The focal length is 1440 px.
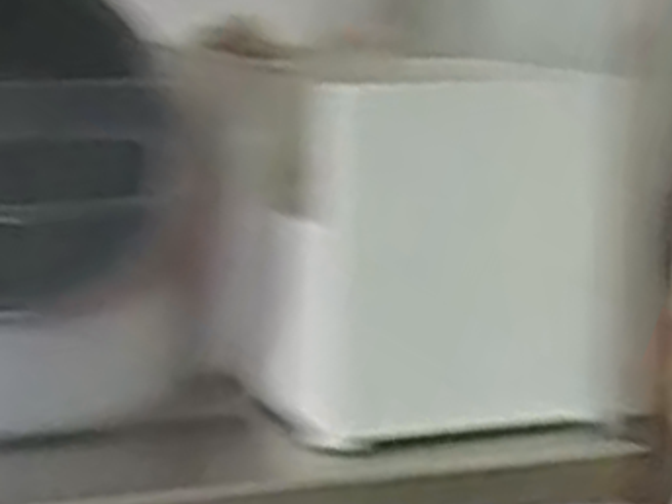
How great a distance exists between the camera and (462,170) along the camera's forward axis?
1.898 ft

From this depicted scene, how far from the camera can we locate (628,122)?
59.7 centimetres

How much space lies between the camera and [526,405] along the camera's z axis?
612 millimetres

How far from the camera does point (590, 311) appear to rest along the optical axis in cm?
61.3

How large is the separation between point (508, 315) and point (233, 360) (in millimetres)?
121

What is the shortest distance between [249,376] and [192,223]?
74mm

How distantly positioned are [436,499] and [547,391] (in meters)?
0.07

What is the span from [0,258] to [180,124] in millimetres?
93

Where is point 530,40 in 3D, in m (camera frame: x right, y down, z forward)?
(0.115, -0.126, 0.863)

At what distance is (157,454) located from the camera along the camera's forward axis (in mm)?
617

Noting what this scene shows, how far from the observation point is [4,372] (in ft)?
1.99

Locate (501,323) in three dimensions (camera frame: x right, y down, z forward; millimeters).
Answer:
(67, 29, 602)

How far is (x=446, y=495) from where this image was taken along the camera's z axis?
1.935 ft

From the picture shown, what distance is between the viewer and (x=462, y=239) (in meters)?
0.59

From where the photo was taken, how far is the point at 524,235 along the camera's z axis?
23.55 inches

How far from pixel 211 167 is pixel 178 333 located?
7.7cm

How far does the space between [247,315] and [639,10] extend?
20.6 cm

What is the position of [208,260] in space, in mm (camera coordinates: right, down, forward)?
(-55, 4, 618)
